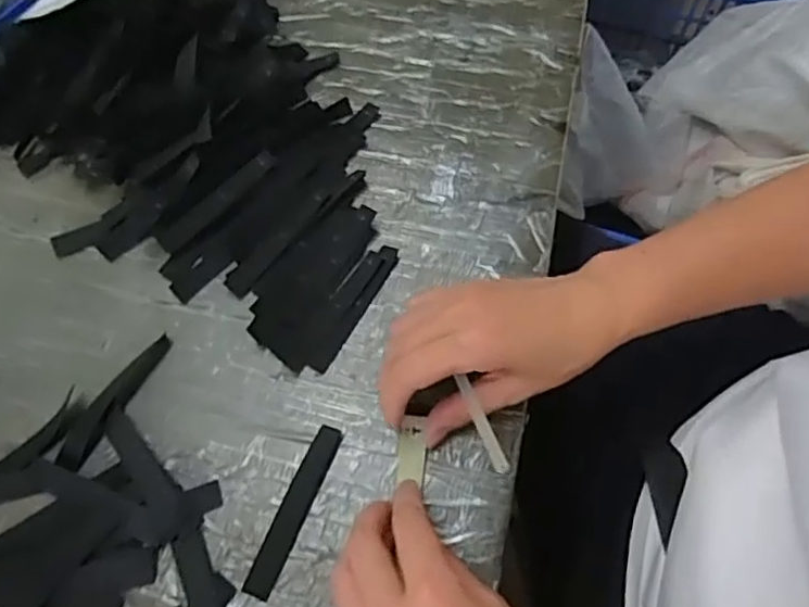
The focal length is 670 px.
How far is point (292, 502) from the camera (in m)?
0.369
